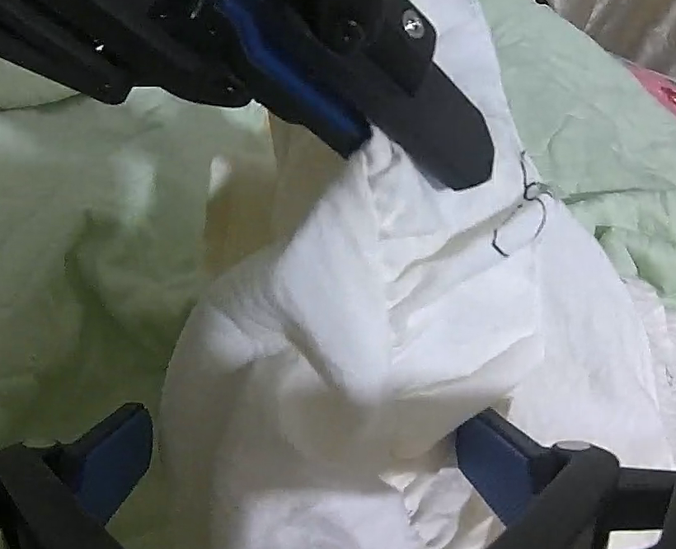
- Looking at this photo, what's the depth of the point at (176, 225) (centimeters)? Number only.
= 26.0
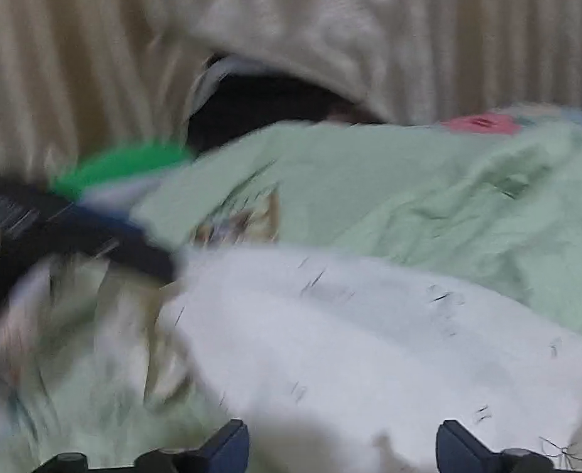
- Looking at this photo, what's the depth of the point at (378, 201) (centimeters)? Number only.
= 61.3
